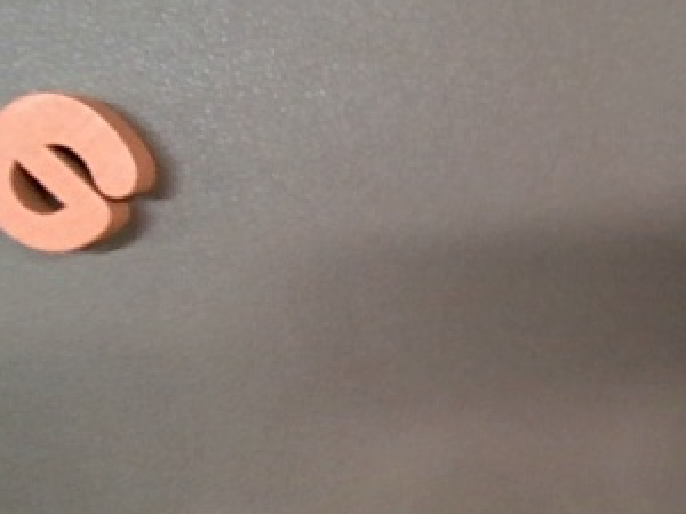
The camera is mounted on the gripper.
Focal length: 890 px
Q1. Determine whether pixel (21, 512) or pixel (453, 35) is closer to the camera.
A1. Pixel (453, 35)

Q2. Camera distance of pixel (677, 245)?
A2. 13.9 cm

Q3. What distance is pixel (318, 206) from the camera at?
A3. 15.0 cm

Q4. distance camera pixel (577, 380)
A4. 14.4 cm

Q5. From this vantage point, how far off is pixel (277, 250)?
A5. 15.2 cm

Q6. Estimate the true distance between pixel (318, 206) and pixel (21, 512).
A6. 7.8 cm

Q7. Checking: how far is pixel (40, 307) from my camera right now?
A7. 16.2 cm

